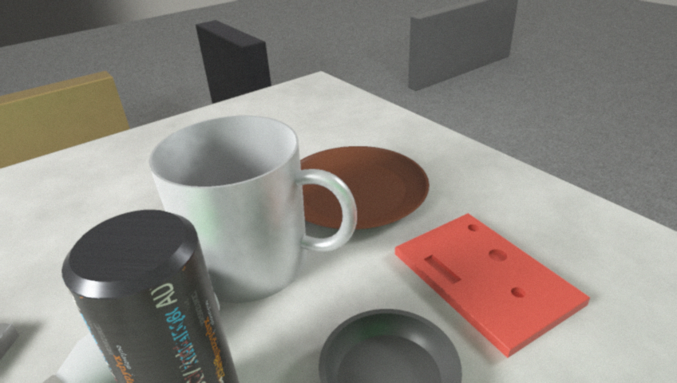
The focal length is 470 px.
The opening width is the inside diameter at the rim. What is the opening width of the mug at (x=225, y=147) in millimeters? 97
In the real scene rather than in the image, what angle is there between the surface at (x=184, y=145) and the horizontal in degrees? 89
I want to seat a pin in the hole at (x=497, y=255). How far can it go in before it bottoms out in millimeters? 4
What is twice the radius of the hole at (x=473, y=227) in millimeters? 9
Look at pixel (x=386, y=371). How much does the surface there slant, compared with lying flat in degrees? 0
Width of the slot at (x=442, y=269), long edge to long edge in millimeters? 9
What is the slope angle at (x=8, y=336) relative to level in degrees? 89
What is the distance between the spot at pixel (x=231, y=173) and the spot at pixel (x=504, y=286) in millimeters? 226
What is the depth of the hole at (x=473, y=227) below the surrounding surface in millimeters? 6
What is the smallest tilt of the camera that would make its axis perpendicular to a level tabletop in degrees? 56
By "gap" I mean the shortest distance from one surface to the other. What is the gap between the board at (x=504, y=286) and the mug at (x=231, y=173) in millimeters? 46
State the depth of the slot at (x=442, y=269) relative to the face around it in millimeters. 3
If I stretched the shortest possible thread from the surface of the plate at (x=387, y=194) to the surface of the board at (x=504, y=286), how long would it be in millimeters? 22
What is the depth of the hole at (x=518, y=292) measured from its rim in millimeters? 5
